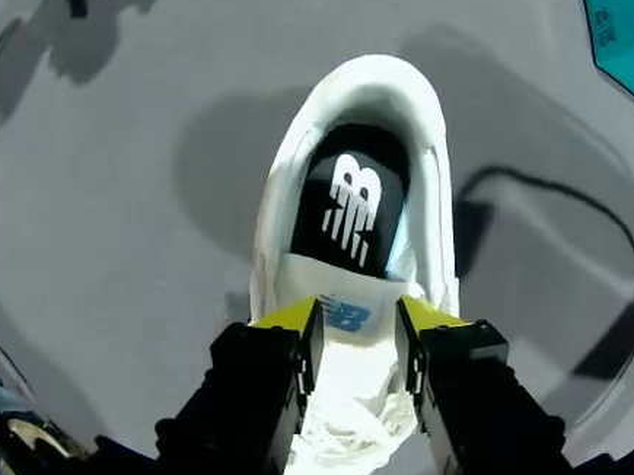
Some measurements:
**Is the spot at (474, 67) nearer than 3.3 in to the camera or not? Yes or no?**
No

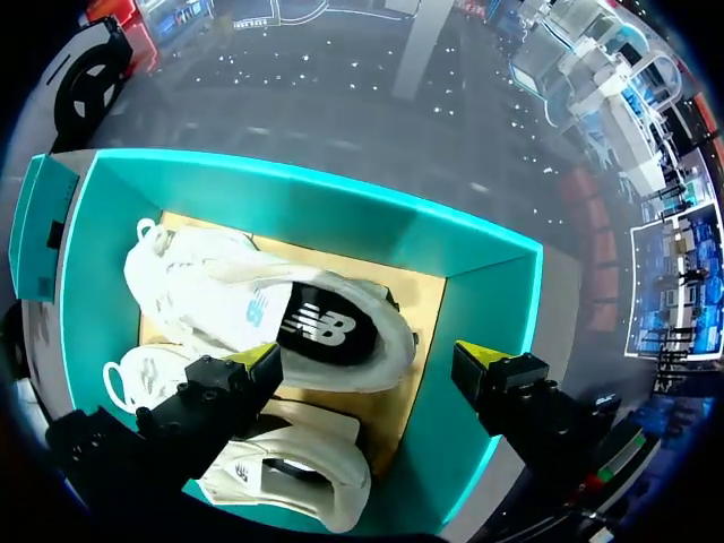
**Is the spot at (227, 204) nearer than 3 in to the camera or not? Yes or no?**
No

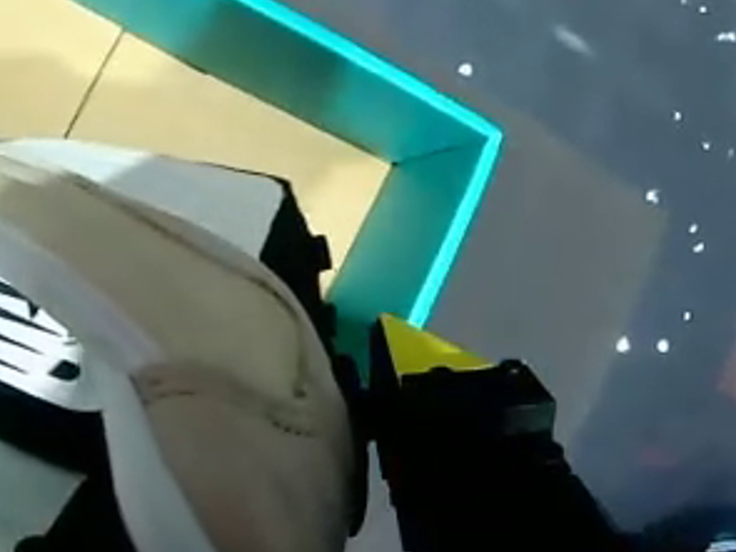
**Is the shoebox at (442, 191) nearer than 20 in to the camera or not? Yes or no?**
Yes

